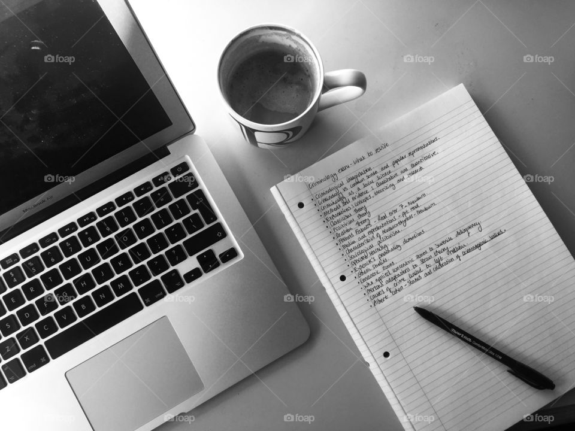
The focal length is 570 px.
Now find how far the pen clip at pixel (526, 379) is from the black keyboard key at pixel (93, 325). Report lengths in cm. Roughly is fine.

Roughly 38 cm.

Does the black keyboard key at pixel (93, 325) sit beyond the 100 cm mark from the camera? Write 1 for yes and 0 for no.

0

Find the distance between the mug handle and the camera. Report lengths in cm. Roughly is fine.

Roughly 49 cm.

How far does the black ballpoint pen lie from the point of view of this shot (cm)? Roughly is fine.

Roughly 50 cm.

Depth estimate for the point at (137, 322), please. Report lengths in cm. Roughly is fine.

Roughly 51 cm.

Camera distance of the ceramic coffee mug (cm)? Roughly is fine.

Roughly 51 cm.

How far do you reckon the ceramic coffee mug at pixel (274, 90) is from the black ballpoint pen at pixel (491, 351) (cm)? Roughly is fine.

Roughly 30 cm.

Based on this photo, what's the distance between the point at (75, 281) and the mug handle at pixel (341, 87) (cm)? Roughly is fine.

Roughly 29 cm.

